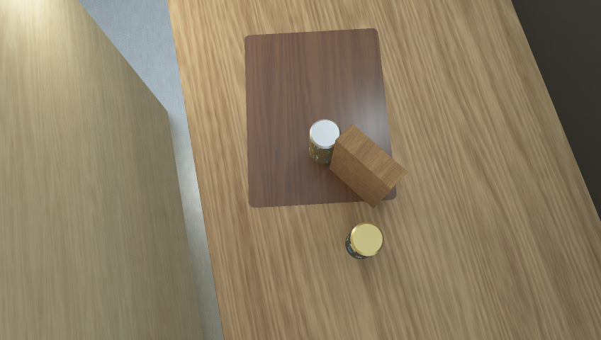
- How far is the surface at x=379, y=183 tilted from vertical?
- 1 degree
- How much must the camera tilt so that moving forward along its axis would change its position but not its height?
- 75 degrees
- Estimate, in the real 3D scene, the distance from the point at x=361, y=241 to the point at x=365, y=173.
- 5.3 in
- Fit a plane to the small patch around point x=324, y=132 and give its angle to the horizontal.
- 0 degrees
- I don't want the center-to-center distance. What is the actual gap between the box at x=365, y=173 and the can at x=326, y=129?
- 0.3 in
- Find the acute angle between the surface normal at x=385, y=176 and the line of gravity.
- 1 degree
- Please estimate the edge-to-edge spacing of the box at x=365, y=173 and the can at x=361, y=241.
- 2.1 in
